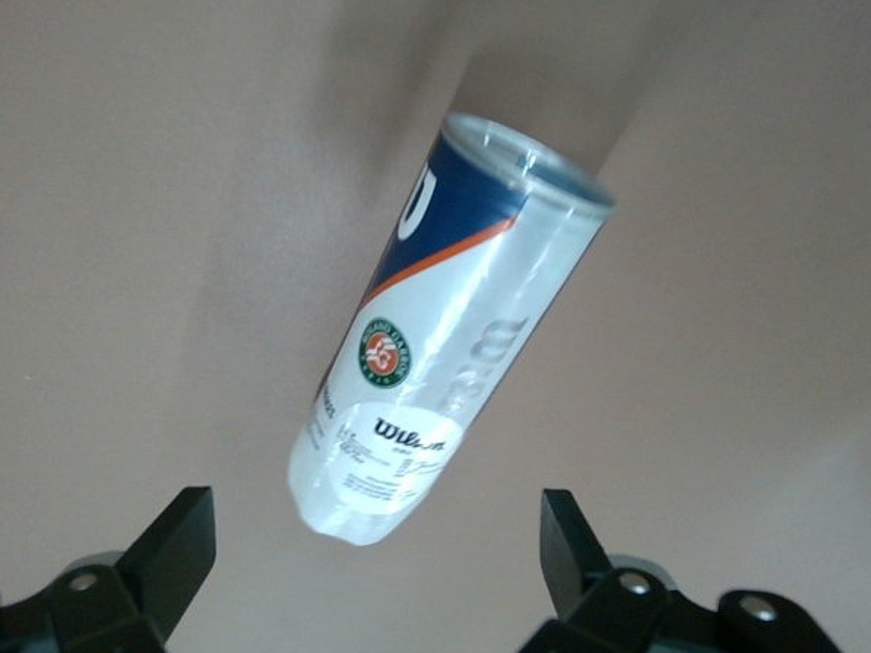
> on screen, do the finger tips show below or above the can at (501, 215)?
The finger tips appear below the can at (501, 215) in the photo.
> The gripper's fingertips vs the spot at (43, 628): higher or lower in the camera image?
The gripper's fingertips are higher in the camera image.
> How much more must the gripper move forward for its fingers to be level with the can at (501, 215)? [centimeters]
About 4.3 cm.
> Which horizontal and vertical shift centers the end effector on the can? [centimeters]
It needs 4.1 cm to the right and 9.2 cm up.
